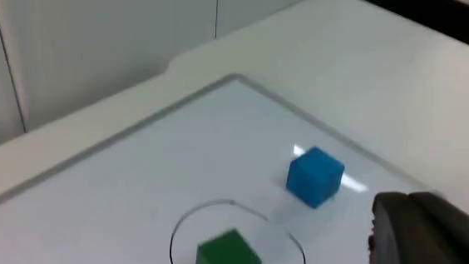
1. If this photo were cut into a left photo and a right photo, which one, right or left, would the blue cube at pixel (314,175) mostly be missing from?
left
2. Which way would a fan aimed from the green cube at pixel (225,258) at the blue cube at pixel (314,175) push the air, right or left as seen by the camera?
right
3. If you slide a card upward over the picture from the bottom, which of the green cube at pixel (225,258) or the blue cube at pixel (314,175) disappears later?
the blue cube
4. Once the picture is rotated 180 degrees, which would have the smaller top-origin y pixel value, the green cube at pixel (225,258) or the blue cube at pixel (314,175)?
the green cube
